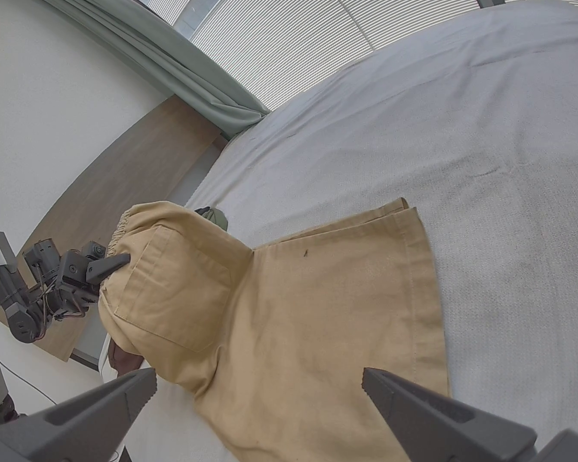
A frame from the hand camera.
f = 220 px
Is the camera closer to the point at (440,327) than to the point at (335,325)?
Answer: yes
What's the as-the-crow-flies distance from the point at (386,85) to the point at (378,144), in cm? Just the number.
Answer: 27
For my depth test, please say which of the point at (378,144) and the point at (246,173) is the farther object.
Answer: point at (246,173)
How far back from the lens is the point at (379,80), in cm? Just the number.
Answer: 52
What's the spatial distance between the point at (440,327) and the point at (379,80), in cm? Just the number.
Answer: 61
depth of the point at (165,102)
(Unit: cm) Just the number.
Answer: 112
